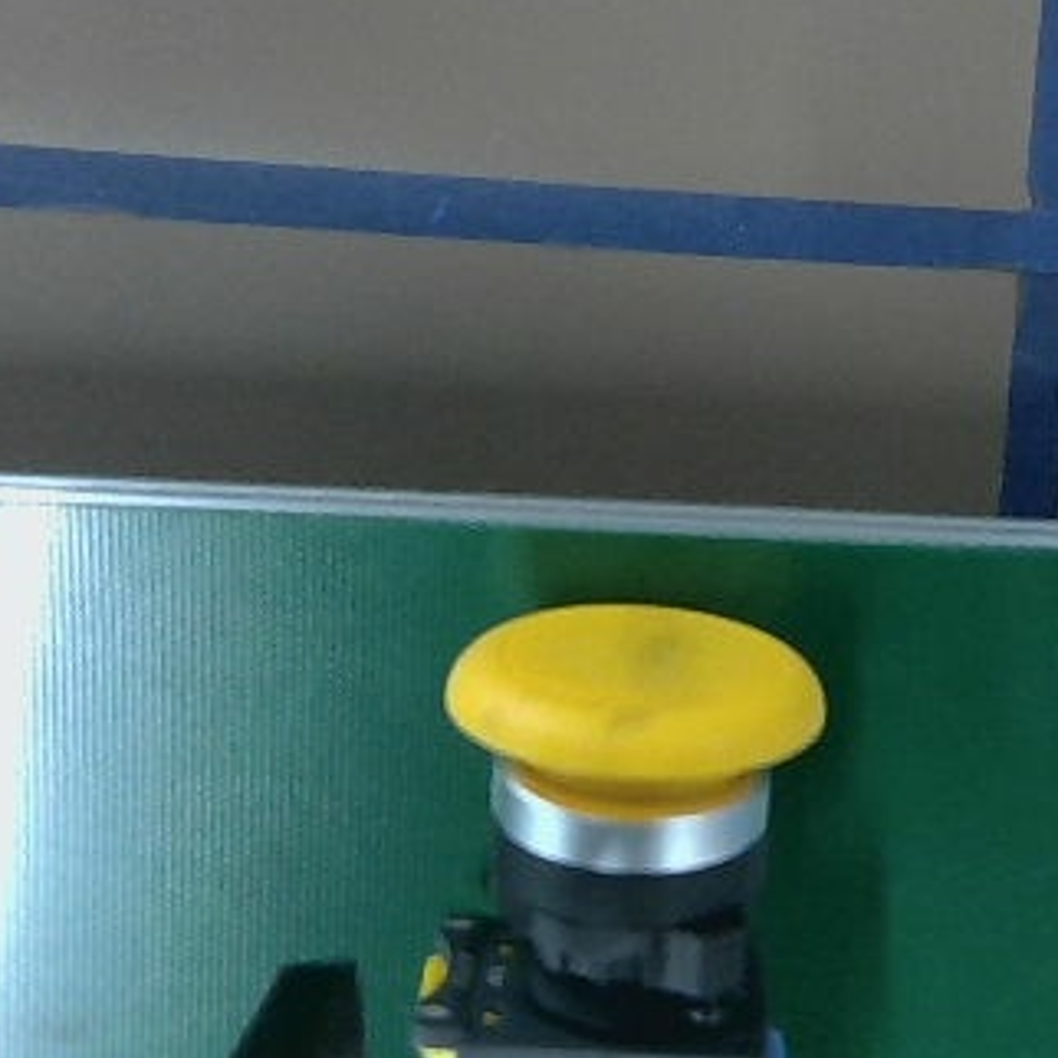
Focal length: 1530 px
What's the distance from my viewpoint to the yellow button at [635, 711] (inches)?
Depth: 6.4 in.

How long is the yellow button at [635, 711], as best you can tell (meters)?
I'd say 0.042 m.

